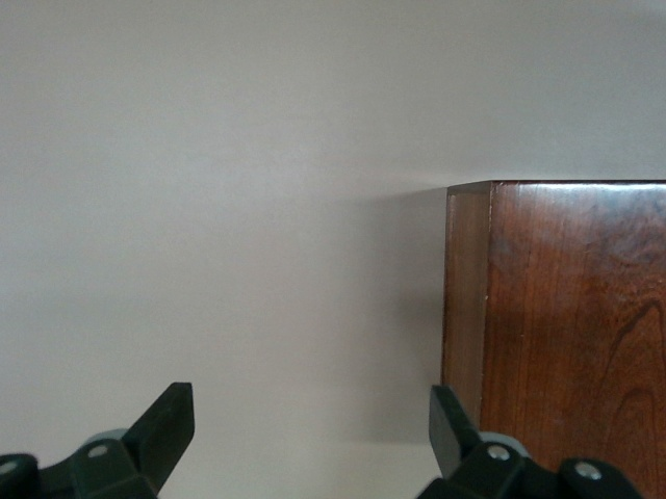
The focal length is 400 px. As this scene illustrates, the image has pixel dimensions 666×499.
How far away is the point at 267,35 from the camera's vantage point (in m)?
0.577

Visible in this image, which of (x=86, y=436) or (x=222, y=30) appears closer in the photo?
(x=222, y=30)

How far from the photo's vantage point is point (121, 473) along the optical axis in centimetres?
9.6

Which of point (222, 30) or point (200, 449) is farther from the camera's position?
point (200, 449)

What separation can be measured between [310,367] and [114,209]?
395 millimetres

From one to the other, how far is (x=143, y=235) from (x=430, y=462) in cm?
58.2

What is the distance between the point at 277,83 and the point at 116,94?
24.8 cm

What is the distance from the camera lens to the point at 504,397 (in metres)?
0.405

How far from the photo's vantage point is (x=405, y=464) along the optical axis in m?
0.648

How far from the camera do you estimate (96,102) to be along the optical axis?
608 millimetres

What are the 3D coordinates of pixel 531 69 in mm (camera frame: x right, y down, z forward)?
(272, -258, 557)

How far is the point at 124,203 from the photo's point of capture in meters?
0.626

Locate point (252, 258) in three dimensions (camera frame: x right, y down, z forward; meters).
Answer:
(-0.129, 0.007, 0.622)

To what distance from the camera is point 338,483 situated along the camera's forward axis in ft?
2.170

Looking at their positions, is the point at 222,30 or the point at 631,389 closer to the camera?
the point at 631,389

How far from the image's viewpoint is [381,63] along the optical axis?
0.571m

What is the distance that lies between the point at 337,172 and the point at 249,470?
0.511 m
